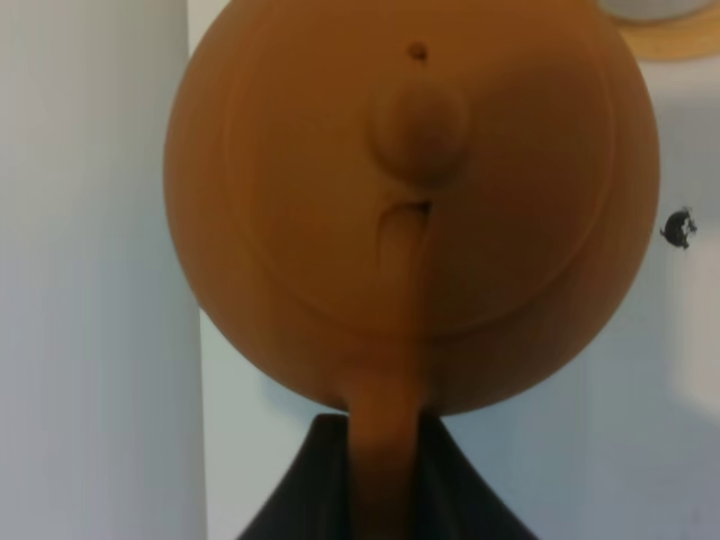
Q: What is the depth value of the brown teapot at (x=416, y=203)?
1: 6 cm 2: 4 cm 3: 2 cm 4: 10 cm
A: 4
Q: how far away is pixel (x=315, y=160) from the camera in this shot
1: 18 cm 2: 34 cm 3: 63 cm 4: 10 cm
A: 4
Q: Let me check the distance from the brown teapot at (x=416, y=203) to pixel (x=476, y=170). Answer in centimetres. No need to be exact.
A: 1 cm
